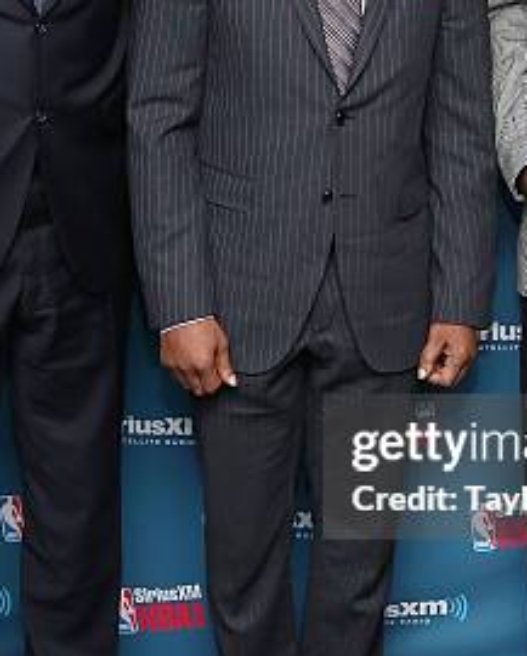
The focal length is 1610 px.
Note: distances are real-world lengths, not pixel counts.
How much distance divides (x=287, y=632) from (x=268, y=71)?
95 centimetres

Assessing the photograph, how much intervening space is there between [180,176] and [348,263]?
0.29 m

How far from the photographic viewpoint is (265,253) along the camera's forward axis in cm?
243

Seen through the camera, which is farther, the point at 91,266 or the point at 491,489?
the point at 491,489

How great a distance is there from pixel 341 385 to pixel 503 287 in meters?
0.54

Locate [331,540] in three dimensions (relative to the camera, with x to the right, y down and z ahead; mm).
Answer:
(111, 344, 2635)

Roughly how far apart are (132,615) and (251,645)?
541 millimetres

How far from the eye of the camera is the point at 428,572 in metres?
3.10

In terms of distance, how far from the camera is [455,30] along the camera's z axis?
2.43 meters

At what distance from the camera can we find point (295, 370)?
8.26 ft

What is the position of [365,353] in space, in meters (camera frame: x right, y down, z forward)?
(0.16, 0.04, 2.47)

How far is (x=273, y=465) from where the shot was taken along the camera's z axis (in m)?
2.56

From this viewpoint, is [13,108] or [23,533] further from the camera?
[23,533]

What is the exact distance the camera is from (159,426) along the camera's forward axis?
9.89 feet

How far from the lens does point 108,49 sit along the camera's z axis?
245 centimetres

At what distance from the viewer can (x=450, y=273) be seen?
2.50 metres

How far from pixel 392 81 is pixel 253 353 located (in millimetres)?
463

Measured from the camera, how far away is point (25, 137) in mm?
2384

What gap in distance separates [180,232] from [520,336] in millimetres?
711

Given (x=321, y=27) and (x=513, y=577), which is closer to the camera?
(x=321, y=27)

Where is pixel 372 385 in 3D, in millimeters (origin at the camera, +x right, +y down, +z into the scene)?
(172, 89, 2528)
